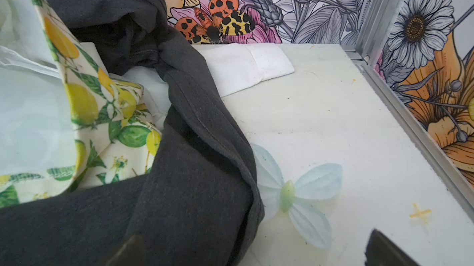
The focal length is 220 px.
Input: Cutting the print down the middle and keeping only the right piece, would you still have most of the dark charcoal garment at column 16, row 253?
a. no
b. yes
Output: a
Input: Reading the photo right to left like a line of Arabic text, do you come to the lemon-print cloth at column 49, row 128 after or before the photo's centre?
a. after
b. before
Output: a
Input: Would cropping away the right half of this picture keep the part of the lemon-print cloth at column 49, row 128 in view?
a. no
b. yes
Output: b
